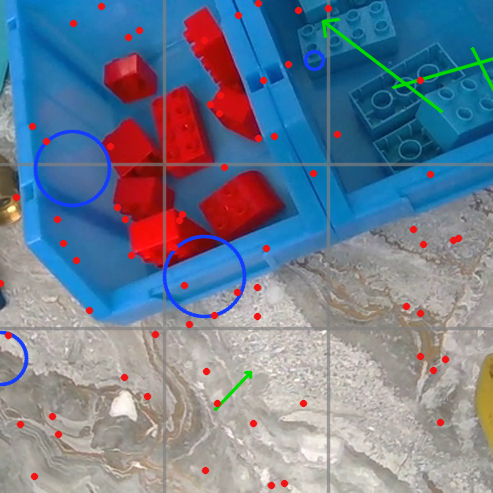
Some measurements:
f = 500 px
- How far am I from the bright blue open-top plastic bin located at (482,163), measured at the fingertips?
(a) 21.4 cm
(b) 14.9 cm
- (a) 21.4 cm
